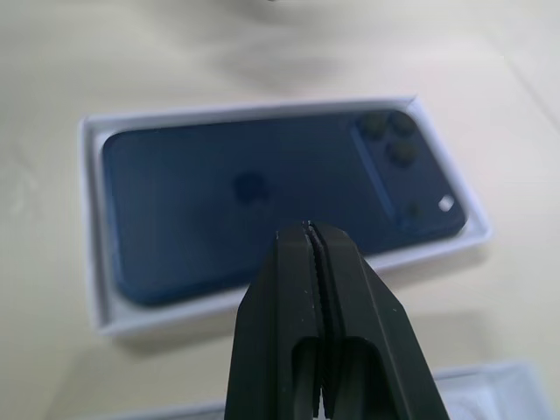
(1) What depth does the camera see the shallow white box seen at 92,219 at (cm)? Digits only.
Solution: 13
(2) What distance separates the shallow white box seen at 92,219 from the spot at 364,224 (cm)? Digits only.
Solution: 11
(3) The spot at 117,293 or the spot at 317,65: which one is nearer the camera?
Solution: spot at 117,293
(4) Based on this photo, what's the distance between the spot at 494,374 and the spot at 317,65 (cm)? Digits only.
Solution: 18
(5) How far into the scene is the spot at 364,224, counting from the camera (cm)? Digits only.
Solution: 15
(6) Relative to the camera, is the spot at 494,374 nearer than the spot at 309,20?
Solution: Yes.
